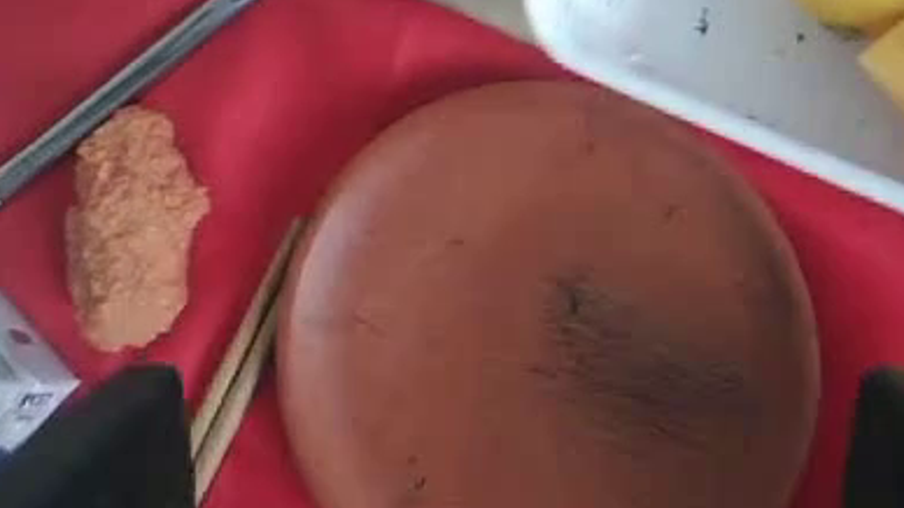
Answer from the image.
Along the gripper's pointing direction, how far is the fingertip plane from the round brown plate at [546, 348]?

18 centimetres in the pointing direction.

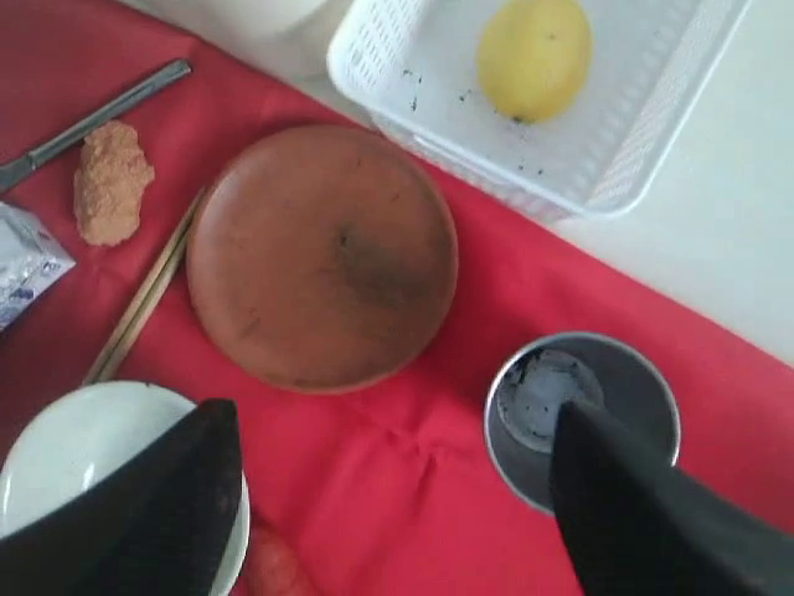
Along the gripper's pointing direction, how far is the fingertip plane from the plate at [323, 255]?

22 centimetres in the pointing direction.

